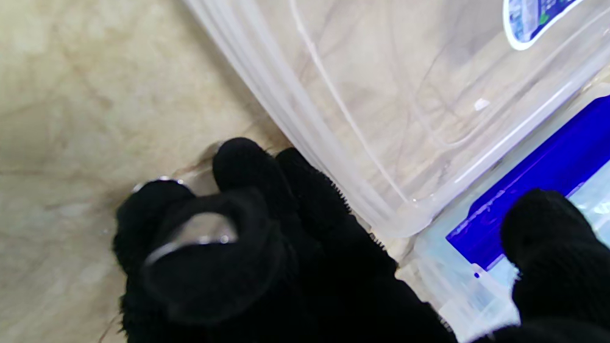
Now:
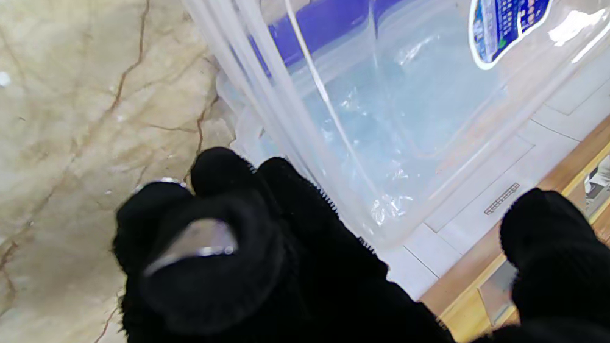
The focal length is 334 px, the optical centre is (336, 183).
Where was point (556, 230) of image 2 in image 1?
on the gripper
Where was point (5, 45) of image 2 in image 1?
hidden
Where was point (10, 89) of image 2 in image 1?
hidden
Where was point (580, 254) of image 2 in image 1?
on the gripper
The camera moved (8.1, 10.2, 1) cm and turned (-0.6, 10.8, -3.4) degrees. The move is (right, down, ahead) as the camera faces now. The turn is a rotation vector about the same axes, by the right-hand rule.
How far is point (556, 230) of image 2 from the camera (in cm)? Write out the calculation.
In image 1: it moves with the camera, so can't triangulate
Estimated depth ≈ 8.0 cm
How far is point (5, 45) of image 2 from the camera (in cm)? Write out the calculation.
In image 1: hidden, so can't triangulate
Estimated depth ≈ 14.1 cm
